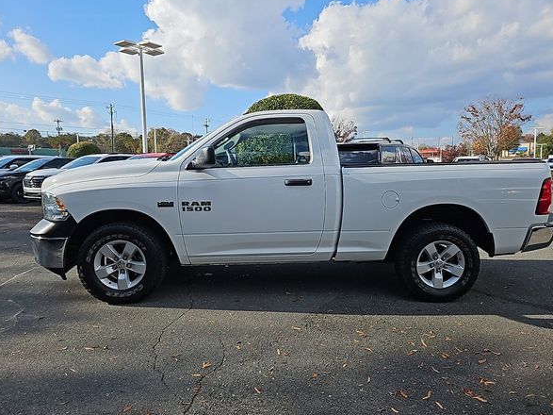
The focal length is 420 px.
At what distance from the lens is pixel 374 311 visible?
4.26 m

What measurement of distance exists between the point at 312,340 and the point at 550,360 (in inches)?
74.0

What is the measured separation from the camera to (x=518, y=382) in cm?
297

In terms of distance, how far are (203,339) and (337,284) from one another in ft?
6.66

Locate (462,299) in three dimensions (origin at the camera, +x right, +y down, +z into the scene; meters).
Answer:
(2.04, 1.01, 4.58)

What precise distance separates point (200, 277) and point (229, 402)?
9.15ft

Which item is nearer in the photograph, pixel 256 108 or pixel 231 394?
pixel 231 394

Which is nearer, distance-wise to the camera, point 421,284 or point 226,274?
point 421,284

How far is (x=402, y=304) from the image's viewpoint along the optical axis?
4.47 meters

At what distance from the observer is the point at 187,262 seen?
14.8 feet

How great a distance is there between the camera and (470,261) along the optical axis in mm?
4411

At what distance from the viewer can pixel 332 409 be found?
2.67 metres

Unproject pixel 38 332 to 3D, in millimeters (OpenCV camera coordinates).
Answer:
(-2182, 1142, 3869)

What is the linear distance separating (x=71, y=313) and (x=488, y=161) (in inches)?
187

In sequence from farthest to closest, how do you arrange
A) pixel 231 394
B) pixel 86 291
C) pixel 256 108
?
pixel 256 108 → pixel 86 291 → pixel 231 394

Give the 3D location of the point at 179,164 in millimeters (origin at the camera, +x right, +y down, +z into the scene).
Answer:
(-1013, -449, 4380)

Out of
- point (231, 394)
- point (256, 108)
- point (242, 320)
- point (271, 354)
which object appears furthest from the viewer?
point (256, 108)

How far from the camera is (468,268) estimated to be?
14.5 feet

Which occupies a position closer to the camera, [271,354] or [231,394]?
[231,394]

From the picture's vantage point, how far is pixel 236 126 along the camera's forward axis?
447cm

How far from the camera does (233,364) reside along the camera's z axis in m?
3.25

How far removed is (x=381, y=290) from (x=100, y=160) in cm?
1155

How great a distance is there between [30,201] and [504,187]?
15022 mm
